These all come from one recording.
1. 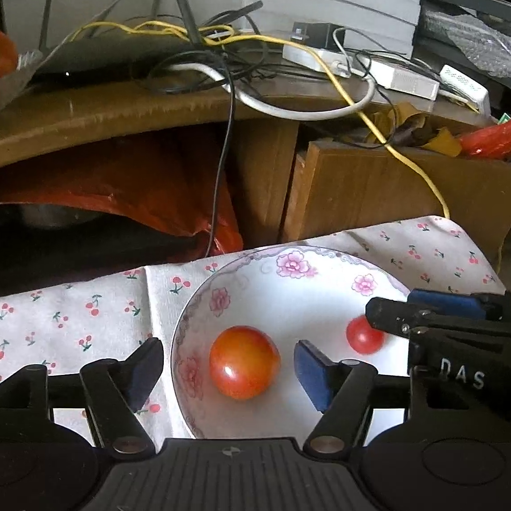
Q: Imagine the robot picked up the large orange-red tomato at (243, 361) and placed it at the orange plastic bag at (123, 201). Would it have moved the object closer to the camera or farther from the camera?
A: Farther.
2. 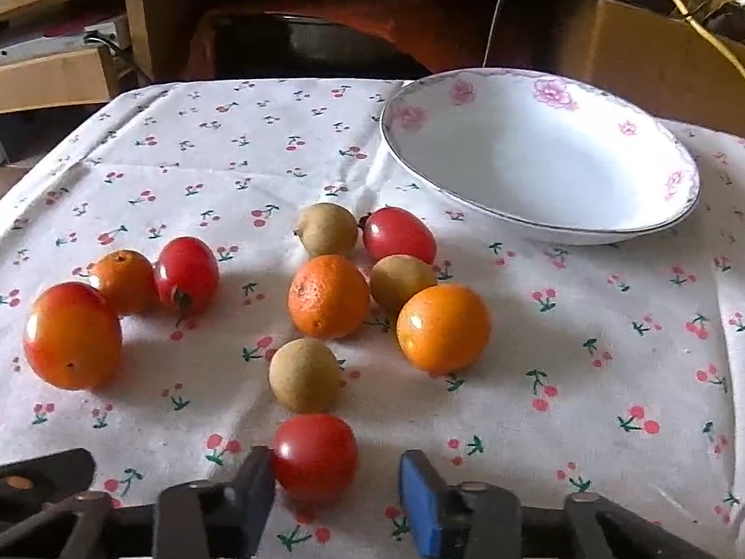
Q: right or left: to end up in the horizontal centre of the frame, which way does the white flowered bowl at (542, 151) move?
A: Left.
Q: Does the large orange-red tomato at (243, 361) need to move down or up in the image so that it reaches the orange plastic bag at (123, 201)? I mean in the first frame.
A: Up.
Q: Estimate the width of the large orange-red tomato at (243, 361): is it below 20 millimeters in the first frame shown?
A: No.
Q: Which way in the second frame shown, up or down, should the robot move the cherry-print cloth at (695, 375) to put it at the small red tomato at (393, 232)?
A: Up.
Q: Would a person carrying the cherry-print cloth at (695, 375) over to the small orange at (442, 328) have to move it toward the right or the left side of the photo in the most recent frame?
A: Left.
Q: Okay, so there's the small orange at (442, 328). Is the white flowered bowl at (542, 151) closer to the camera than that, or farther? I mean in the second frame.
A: Farther.
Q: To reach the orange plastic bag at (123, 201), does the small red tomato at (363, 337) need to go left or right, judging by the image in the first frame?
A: Left.
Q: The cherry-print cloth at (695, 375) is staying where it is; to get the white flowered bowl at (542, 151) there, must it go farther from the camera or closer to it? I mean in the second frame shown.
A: Closer.
